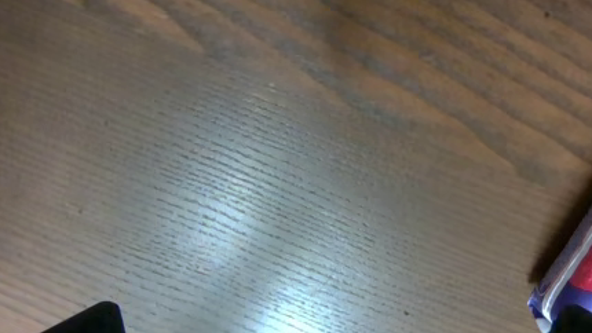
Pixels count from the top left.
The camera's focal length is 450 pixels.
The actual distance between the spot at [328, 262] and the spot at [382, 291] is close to 0.03 m.
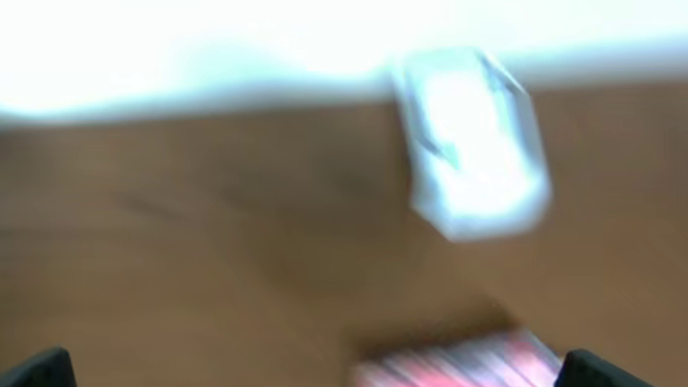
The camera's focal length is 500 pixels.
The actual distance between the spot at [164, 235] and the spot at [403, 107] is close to 0.27 m.
